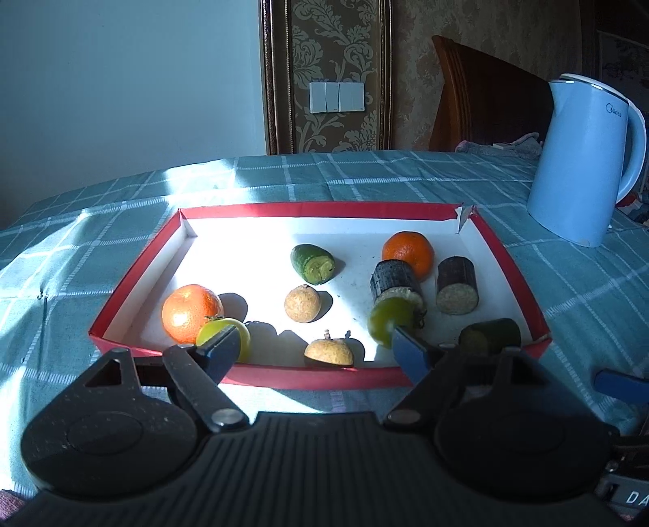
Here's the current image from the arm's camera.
If the image were flipped left-to-right, on which side of the orange at (185, 308) would the cucumber stub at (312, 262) be, left or right? Return JSON.
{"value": "left"}
Suppose the orange at (185, 308) and the light blue kettle swapped spots. In the image, which side of the light blue kettle would the orange at (185, 308) then be on: right or left? Return JSON.
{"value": "right"}
Seen from the camera, which direction should I sweep my arm to get from the cucumber stub over to the light blue kettle: right or left? Return JSON.
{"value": "right"}
Scanning the photo bottom row first and moving up, which gets encountered later, the light blue kettle or the orange at (185, 308)? Return JSON.
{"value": "the light blue kettle"}
